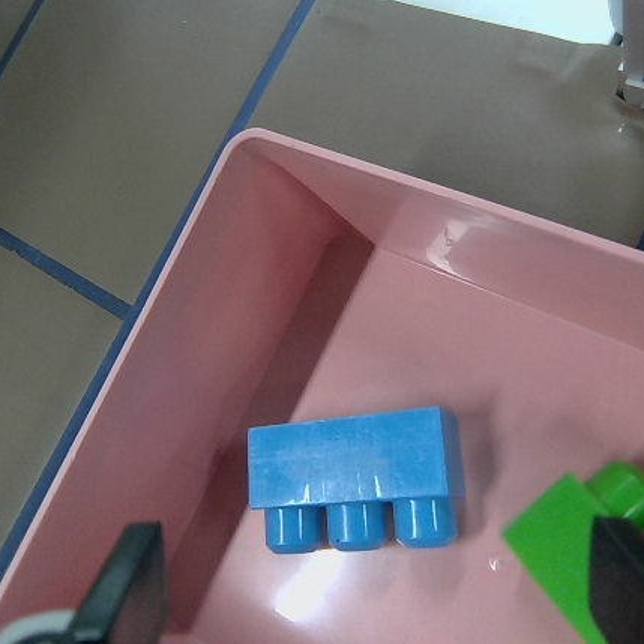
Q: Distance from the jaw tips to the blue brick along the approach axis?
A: 15.2 centimetres
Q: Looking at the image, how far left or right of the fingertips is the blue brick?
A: 0.5 centimetres left
